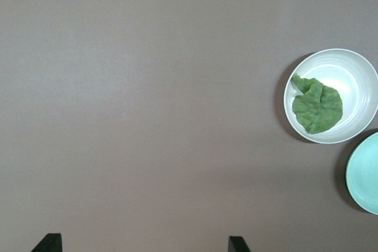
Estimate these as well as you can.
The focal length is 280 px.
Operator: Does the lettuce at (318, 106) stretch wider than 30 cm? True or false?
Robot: False.
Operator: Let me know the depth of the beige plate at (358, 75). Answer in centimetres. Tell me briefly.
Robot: I'd estimate 58.9 cm.
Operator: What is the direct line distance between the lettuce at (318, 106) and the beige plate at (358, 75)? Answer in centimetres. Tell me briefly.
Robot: Close to 10.2 cm.
